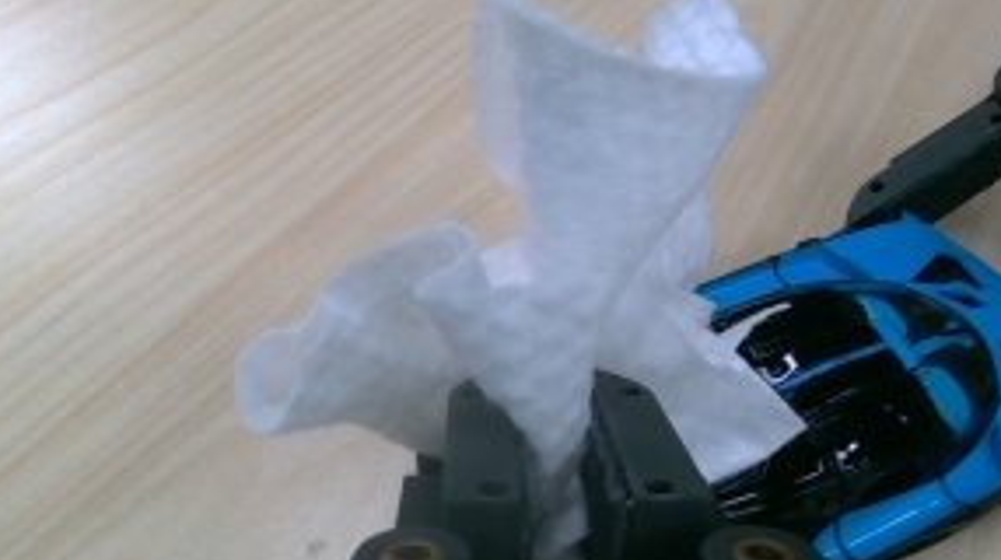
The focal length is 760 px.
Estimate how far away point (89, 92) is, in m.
0.201
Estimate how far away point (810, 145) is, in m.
0.219
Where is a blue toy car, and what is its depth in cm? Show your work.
Location: (922, 365)
Endpoints: (823, 242), (944, 533)
Size in the image = sqrt((944 - 823)^2 + (533 - 242)^2) = 315 px
True size ≈ 6.4 cm
Distance = focal length * true size / size in the image = 760 * 6.4 / 315 = 15.4 cm
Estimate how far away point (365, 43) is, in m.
0.222
